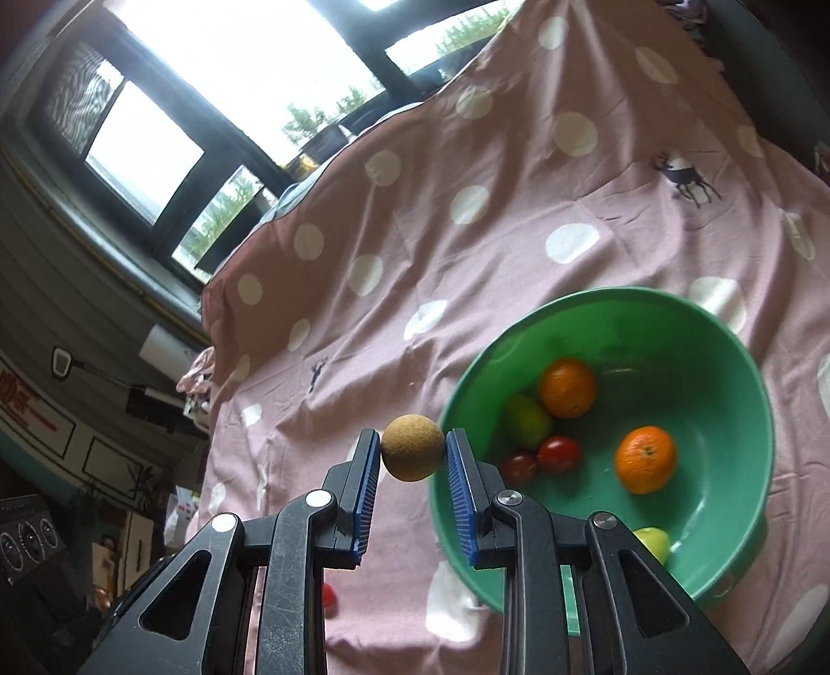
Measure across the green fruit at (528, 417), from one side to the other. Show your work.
Physical size ≈ 3.2 cm
Opposite edges: (509, 435), (541, 406)
Size in pixels = sqrt((541 - 509)^2 + (435 - 406)^2) = 43 px
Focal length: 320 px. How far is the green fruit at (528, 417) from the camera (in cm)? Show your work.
Distance = focal length * physical size / size in pixels = 320 * 3.2 / 43 = 23.8 cm
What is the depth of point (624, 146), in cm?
28.7
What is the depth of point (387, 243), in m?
0.50
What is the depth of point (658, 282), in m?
0.23
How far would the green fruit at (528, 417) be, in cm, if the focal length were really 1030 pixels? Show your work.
Distance = focal length * physical size / size in pixels = 1030 * 3.2 / 43 = 76.7 cm
